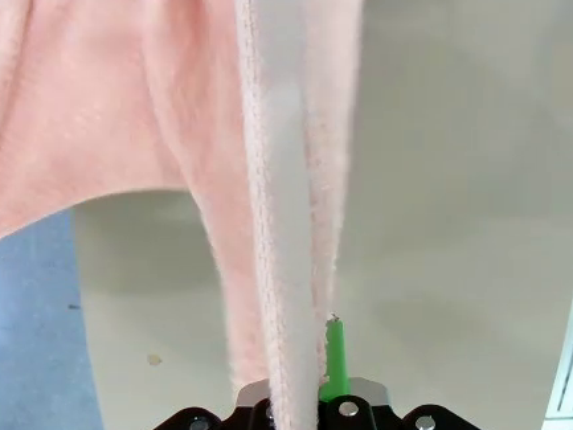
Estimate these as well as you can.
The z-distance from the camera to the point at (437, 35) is 44.7cm.
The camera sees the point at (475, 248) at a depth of 48.0cm.
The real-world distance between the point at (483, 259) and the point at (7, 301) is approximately 188.4cm.
